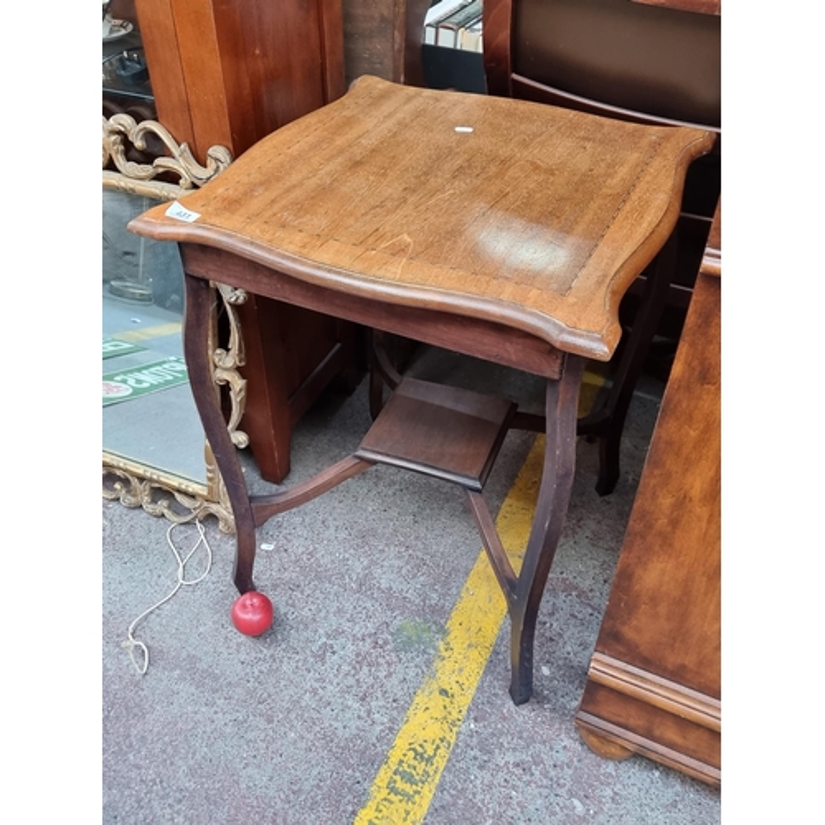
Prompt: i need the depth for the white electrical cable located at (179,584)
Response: 198.1 cm

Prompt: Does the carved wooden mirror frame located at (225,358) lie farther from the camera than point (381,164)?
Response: Yes

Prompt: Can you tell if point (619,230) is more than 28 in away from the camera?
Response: Yes

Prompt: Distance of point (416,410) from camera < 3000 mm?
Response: Yes

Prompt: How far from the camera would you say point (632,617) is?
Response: 160.8 cm

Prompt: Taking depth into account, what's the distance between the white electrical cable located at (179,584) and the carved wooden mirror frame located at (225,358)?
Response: 37.9 cm

